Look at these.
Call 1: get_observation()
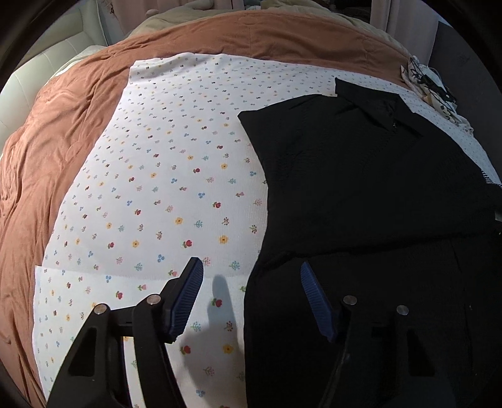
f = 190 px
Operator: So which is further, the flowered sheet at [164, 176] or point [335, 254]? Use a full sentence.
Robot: In this photo, of the flowered sheet at [164, 176] and point [335, 254], the more distant one is the flowered sheet at [164, 176].
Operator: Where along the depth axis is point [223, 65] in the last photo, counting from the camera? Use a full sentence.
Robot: Measured from the camera, point [223, 65] in the last photo is 0.340 m away.
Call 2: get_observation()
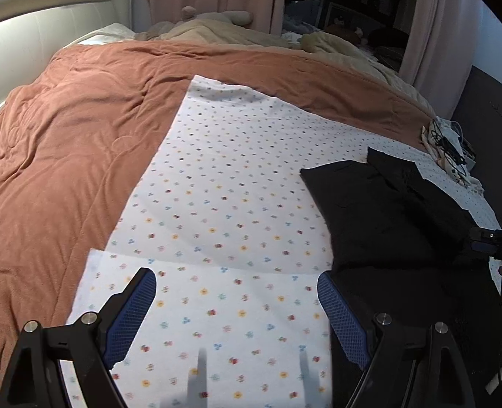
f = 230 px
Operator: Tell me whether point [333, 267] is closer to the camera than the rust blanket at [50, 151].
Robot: yes
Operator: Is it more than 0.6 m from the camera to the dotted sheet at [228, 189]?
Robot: no
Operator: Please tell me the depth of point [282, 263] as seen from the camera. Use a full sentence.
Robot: From the look of it, point [282, 263] is 0.262 m from the camera.
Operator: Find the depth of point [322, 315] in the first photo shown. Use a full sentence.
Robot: Point [322, 315] in the first photo shown sits 0.072 m from the camera.
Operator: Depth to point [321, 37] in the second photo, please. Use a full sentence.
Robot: The camera is separated from point [321, 37] in the second photo by 0.805 m.
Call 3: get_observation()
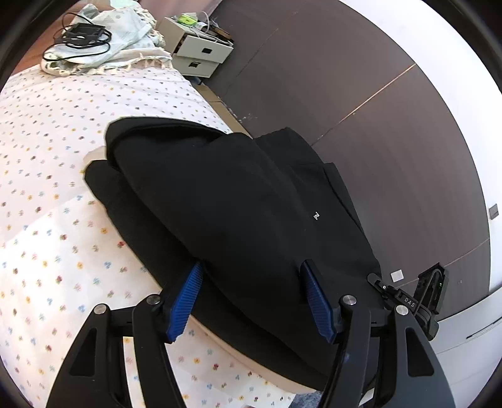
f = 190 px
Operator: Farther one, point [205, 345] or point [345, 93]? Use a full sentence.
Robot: Ranking point [205, 345] and point [345, 93] by depth, the farther comes out as point [345, 93].
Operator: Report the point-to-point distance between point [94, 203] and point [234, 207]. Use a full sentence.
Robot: From point [94, 203] to point [234, 207] it is 0.167 m.
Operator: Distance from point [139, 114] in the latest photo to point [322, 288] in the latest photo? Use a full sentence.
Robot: A string stretched from point [322, 288] in the latest photo to point [139, 114] in the latest photo would measure 0.374 m.
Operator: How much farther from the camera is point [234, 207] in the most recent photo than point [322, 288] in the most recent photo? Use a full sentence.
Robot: With point [322, 288] in the most recent photo set to zero depth, point [234, 207] in the most recent photo sits at 0.030 m.
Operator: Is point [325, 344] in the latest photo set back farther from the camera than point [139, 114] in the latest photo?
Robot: no
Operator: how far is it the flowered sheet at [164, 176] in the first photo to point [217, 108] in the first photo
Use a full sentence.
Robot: The Euclidean distance from the flowered sheet at [164, 176] in the first photo to point [217, 108] in the first photo measures 0.147 m.
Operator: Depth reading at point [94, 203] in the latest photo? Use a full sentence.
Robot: Point [94, 203] in the latest photo has a depth from the camera of 0.162 m.
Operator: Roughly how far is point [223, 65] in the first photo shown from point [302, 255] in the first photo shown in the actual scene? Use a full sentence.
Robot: The 3D distance between point [223, 65] in the first photo shown and point [302, 255] in the first photo shown comes to 0.428 m.
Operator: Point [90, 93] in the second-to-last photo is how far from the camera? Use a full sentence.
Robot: In camera coordinates, point [90, 93] in the second-to-last photo has a depth of 0.358 m.
